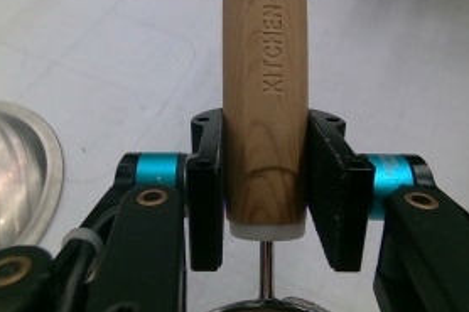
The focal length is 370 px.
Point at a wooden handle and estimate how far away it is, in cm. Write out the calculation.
Position in the image: (265, 107)
Edges: (223, 80), (306, 80)
Span in the image = 306 − 223 = 83 px
True span ≈ 2.0 cm
Distance = focal length × true span / span in the image = 370 × 2.0 / 83 = 8.9 cm
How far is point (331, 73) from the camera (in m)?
0.277
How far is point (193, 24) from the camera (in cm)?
31.3
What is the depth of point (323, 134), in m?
0.078
